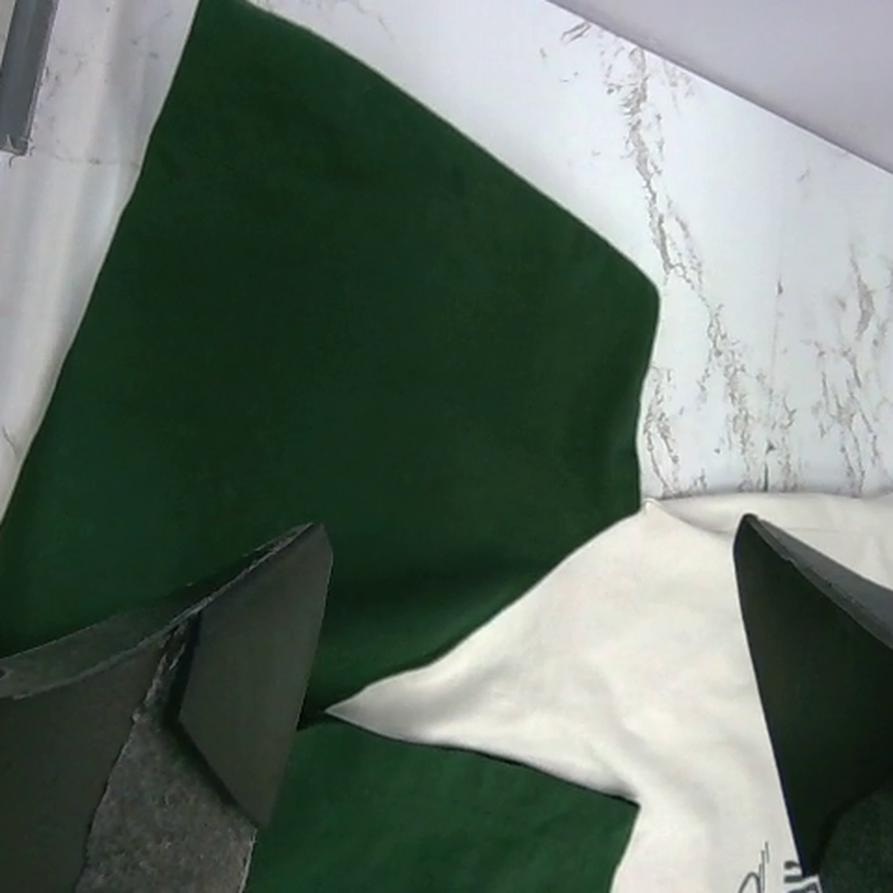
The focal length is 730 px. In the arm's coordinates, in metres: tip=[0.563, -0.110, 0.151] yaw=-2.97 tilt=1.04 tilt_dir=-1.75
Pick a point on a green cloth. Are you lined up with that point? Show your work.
Green cloth: pixel (346, 330)
Spot straight below the gripper: (348, 520)
Error right in the image ≈ -0.002 m
Error up in the image ≈ 0.069 m
Image right, in the arm's axes = (cos(yaw), sin(yaw)) = (cos(-2.97), sin(-2.97)) = (-0.985, -0.171)
Image up, in the arm's axes = (-sin(yaw), cos(yaw)) = (0.171, -0.985)
Move = error right × image right + error up × image up = -0.002 × (-0.985, -0.171) + 0.069 × (0.171, -0.985) = (0.014, -0.068) m
Target = tip + move = (0.563, -0.110) + (0.014, -0.068) = (0.577, -0.178) m
Length of the move = √(0.014² + (-0.068)²) = 0.069 m
Lined up (within 0.02 m)? 0.069 ≥ 0.02, so no
